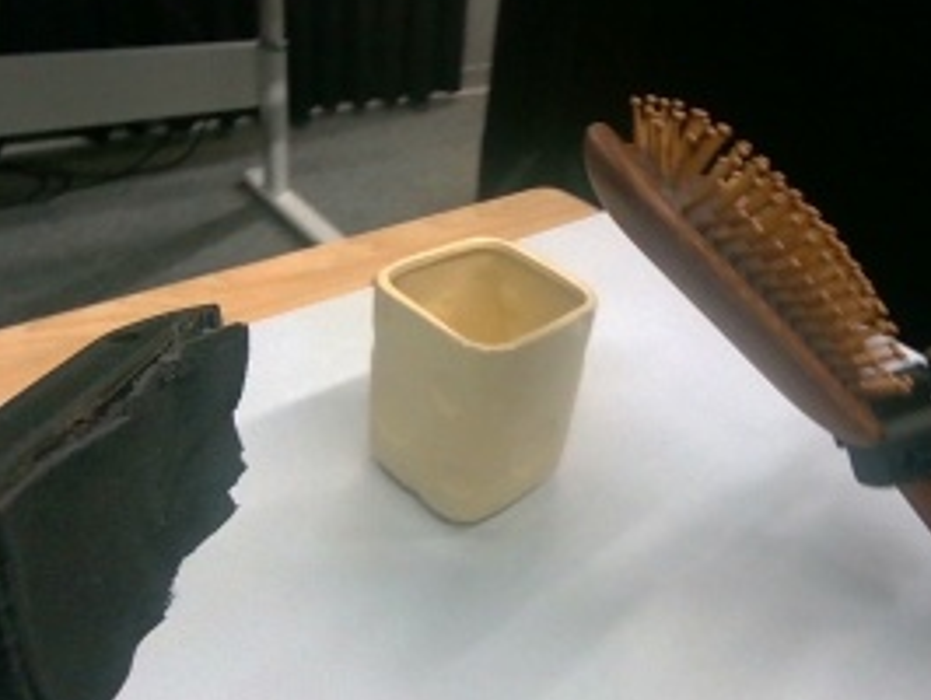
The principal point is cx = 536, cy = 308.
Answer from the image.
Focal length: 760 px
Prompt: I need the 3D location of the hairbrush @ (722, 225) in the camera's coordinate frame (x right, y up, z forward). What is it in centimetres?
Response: (5.4, 2.4, 22.1)

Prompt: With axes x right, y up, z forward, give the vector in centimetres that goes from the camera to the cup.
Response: (-2.5, -0.4, 40.5)

